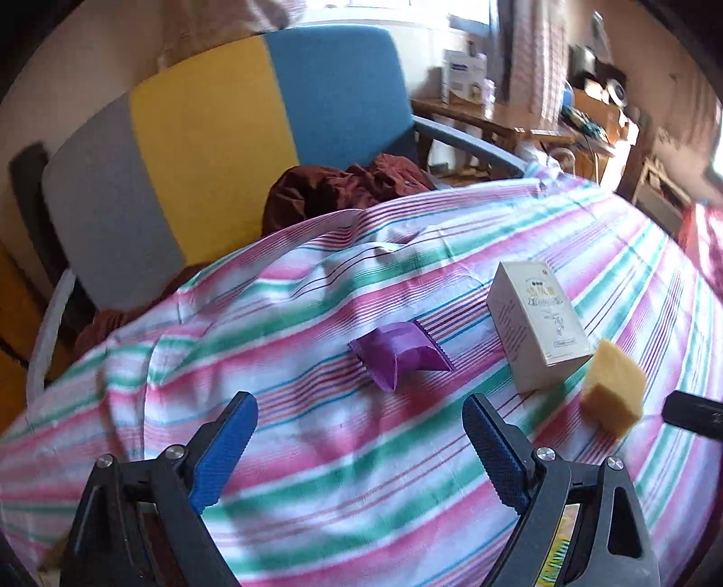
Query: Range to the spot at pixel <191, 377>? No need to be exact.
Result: 21 cm
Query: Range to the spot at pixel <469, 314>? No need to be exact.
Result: 24 cm
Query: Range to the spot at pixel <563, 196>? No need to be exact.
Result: 38 cm
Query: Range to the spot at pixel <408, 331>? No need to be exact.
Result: 19 cm
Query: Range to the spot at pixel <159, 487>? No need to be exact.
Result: 5 cm
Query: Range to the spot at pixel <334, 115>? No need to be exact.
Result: 59 cm
